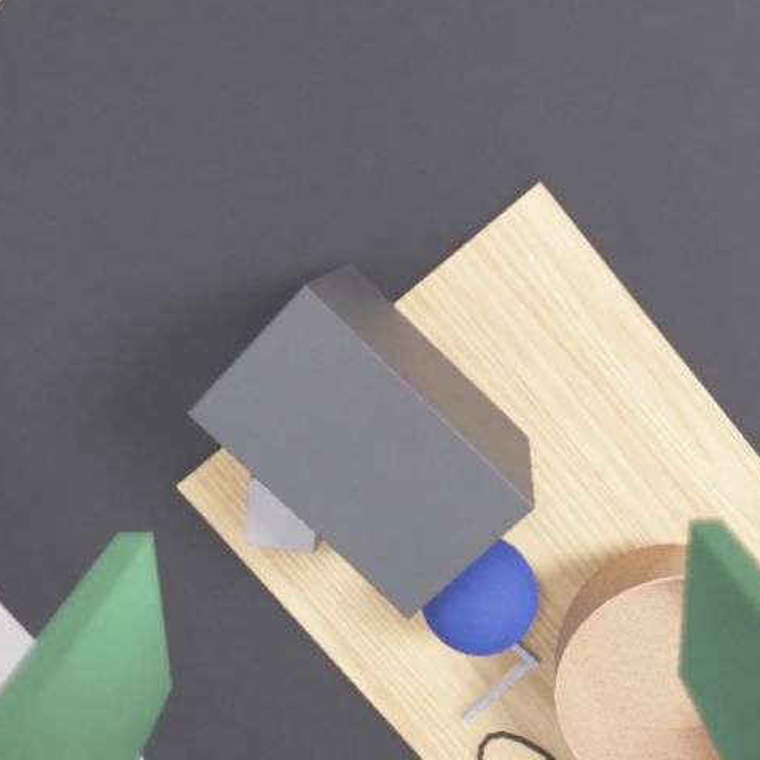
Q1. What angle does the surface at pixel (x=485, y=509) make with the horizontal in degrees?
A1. 0

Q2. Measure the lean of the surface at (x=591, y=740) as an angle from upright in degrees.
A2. 7

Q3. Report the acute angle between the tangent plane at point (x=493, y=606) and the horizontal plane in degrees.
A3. 23

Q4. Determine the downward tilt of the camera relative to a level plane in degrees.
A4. 74

